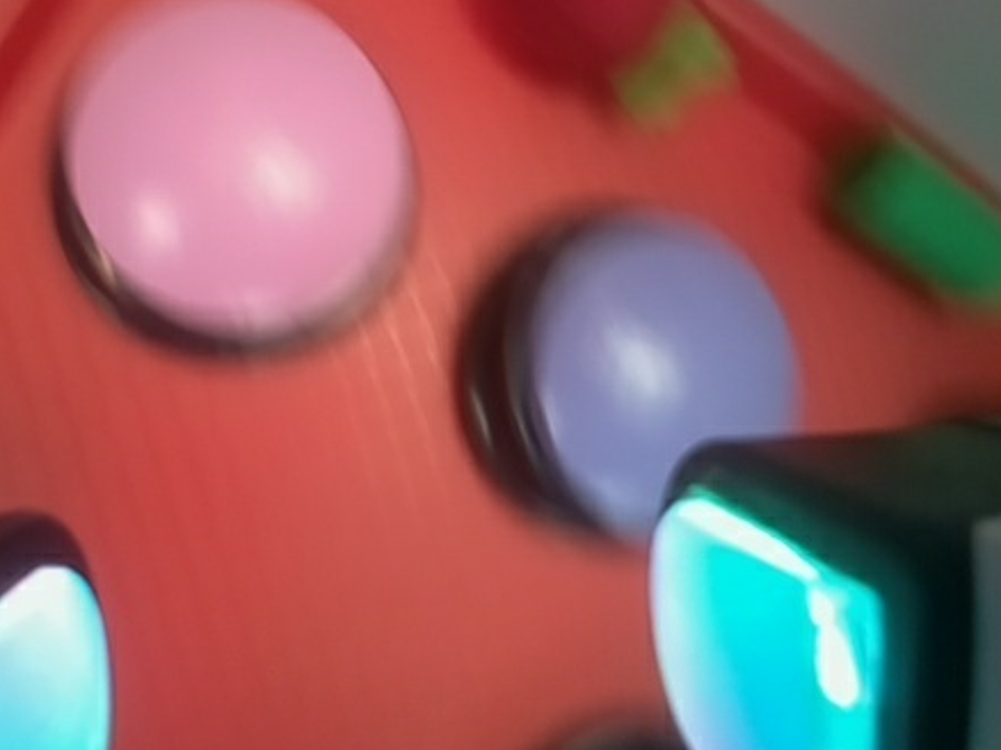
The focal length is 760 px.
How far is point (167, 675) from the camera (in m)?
0.178
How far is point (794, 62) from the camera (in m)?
0.217
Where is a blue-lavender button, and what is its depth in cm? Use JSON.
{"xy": [657, 360], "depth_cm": 17.5}
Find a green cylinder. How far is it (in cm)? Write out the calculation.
Position in the image: (931, 220)
Opposite edges: (909, 276), (974, 190)
Apparent size = sqrt((974 - 909)^2 + (276 - 190)^2) = 108 px
Actual size ≈ 3.1 cm
Depth = focal length * actual size / apparent size = 760 * 3.1 / 108 = 21.8 cm
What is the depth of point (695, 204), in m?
0.222
